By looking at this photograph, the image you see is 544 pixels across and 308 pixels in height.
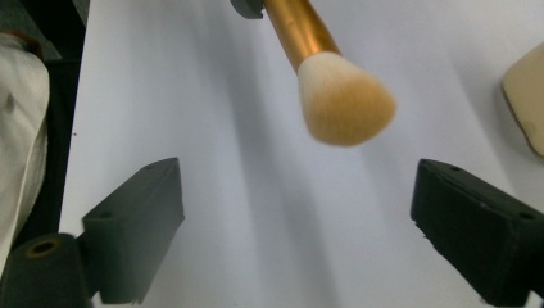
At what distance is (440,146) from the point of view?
0.645ft

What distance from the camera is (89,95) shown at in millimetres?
199

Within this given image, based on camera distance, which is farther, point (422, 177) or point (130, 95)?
point (130, 95)

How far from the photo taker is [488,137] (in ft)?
0.658

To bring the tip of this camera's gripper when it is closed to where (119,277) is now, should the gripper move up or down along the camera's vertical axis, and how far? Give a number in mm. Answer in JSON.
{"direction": "down", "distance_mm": 22}

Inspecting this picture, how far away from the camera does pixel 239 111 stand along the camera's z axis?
0.201 metres

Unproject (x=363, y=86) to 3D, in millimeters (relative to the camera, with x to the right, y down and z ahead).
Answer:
(29, -21, 88)

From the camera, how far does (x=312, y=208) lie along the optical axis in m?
0.179

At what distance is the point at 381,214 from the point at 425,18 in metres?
0.177

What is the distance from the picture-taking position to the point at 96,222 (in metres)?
0.061

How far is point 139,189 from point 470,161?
0.212 metres

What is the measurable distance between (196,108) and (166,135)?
29mm

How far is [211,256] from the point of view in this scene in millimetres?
167

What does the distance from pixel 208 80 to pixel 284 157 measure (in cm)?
8.3

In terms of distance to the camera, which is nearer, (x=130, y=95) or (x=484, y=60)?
(x=130, y=95)

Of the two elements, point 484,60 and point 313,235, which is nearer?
point 313,235

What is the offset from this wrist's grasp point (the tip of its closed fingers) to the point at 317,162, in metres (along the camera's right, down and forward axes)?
(0.022, -0.001, 0.078)

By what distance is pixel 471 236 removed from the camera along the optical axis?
0.072 meters

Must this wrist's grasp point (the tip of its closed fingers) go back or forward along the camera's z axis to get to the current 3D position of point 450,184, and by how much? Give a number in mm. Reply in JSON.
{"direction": "back", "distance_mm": 34}

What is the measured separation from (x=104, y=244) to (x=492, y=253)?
0.297ft

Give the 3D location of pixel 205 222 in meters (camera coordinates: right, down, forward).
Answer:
(-0.041, 0.043, 0.174)

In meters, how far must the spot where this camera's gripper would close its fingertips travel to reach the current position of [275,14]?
0.063

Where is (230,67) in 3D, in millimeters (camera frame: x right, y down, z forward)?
(-32, -66, 214)

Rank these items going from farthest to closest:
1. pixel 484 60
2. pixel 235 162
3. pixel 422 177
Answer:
pixel 484 60
pixel 235 162
pixel 422 177

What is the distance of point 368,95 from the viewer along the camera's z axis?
88mm

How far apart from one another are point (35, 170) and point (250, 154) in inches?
8.19

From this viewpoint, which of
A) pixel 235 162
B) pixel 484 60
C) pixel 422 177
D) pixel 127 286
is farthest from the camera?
pixel 484 60
